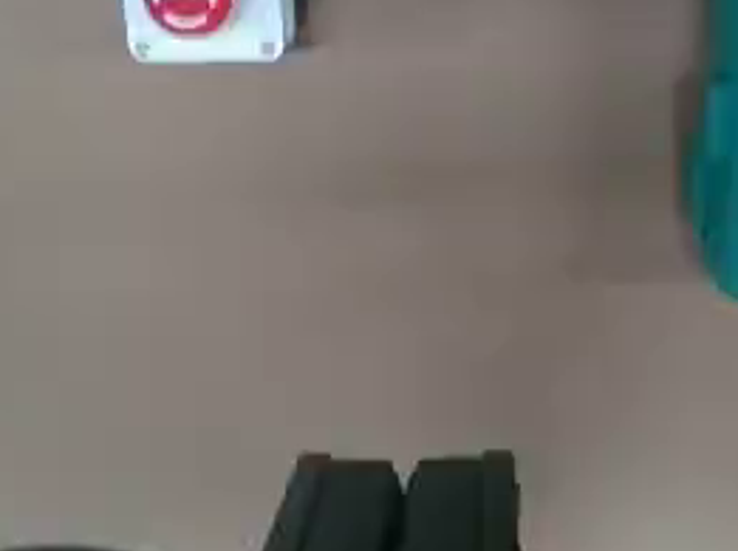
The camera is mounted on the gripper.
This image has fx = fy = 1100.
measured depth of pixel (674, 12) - 20.8 inches
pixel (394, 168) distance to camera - 23.1 inches
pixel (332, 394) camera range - 25.9 inches
